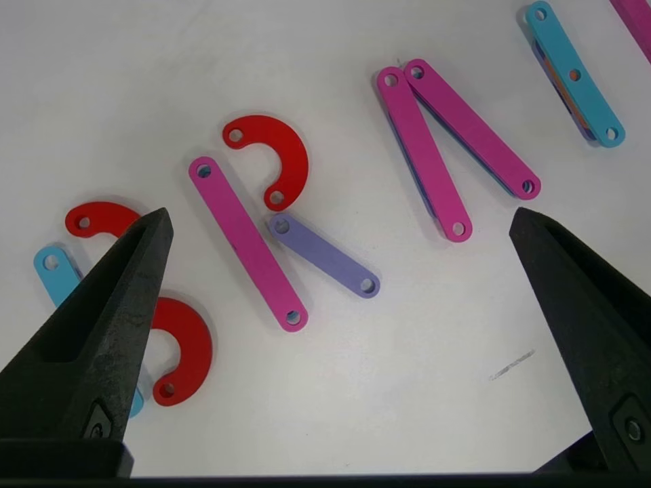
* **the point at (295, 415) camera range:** 0.298 m
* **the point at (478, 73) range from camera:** 0.321 m
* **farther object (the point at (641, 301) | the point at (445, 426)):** the point at (445, 426)
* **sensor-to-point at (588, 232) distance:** 0.329 m
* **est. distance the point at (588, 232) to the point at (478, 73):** 0.143 m
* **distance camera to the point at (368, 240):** 0.307 m
